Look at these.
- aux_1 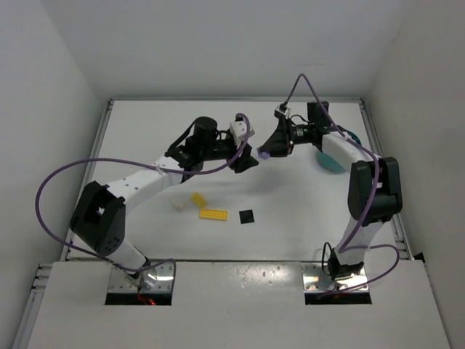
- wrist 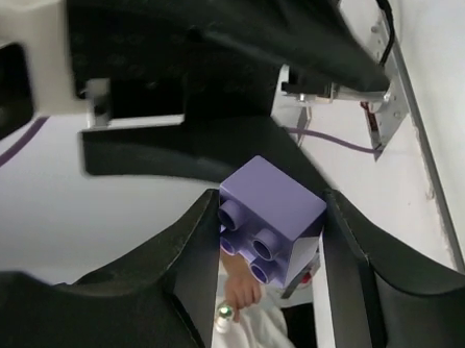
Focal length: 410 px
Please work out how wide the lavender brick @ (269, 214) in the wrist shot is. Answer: 1.6 in
